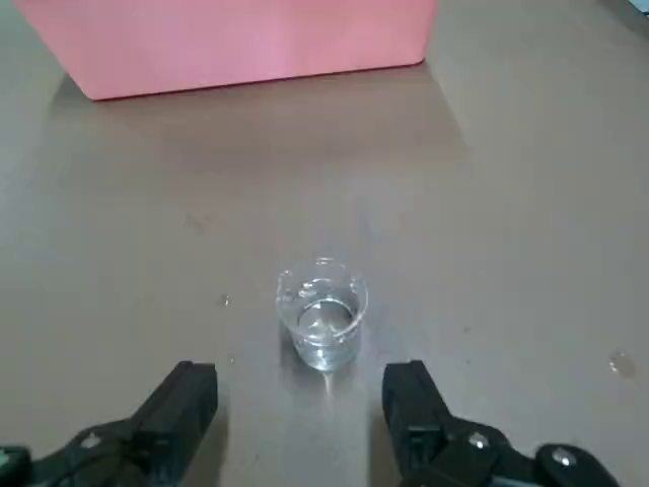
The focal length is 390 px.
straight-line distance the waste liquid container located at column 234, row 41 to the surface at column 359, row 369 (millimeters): 264
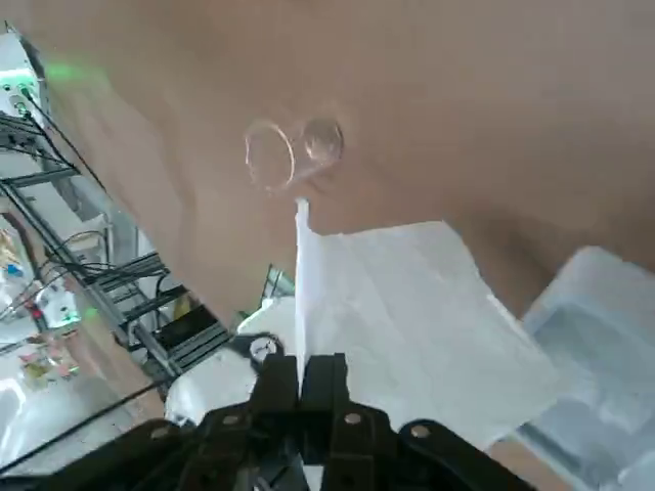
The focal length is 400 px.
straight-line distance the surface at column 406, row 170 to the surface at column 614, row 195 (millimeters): 197
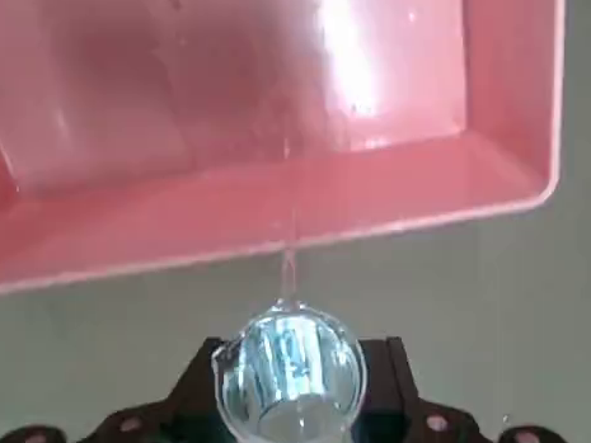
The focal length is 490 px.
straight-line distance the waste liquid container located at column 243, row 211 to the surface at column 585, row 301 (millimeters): 293
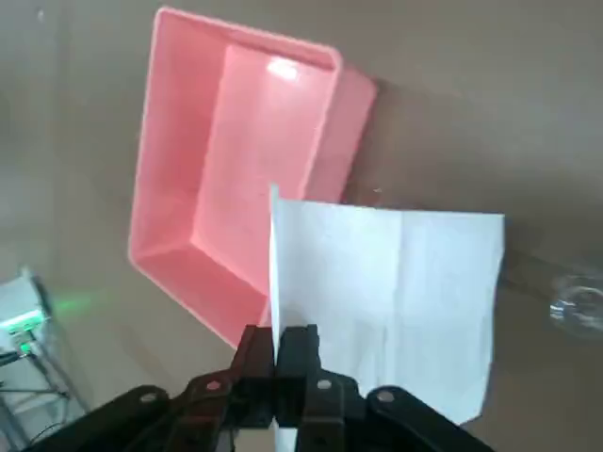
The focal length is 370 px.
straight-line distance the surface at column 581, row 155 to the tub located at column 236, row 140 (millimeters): 378
